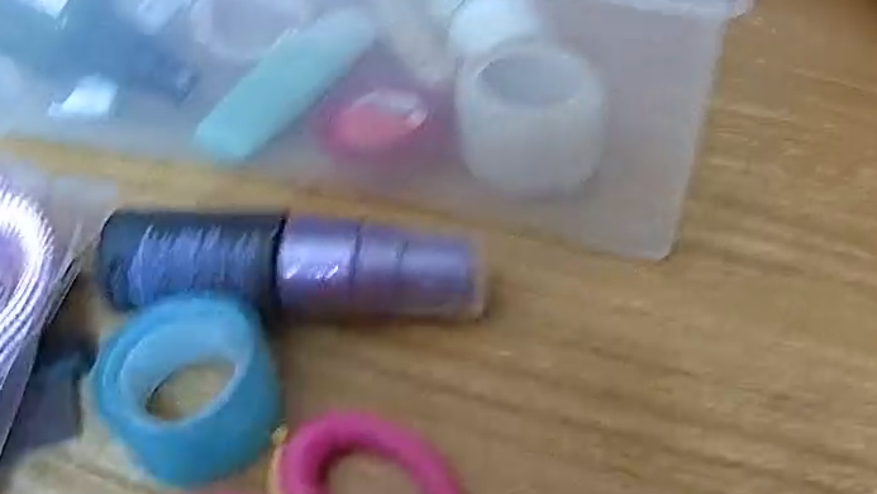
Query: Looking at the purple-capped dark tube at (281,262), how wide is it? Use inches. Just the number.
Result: 0.9
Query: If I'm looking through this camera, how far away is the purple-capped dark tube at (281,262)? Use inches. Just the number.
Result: 6.6
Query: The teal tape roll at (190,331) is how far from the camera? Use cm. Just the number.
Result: 16.9
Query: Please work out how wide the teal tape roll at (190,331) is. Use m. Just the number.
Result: 0.037
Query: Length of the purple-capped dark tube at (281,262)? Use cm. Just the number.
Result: 8.8
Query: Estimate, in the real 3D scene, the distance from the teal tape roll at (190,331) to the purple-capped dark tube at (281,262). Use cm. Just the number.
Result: 2.5
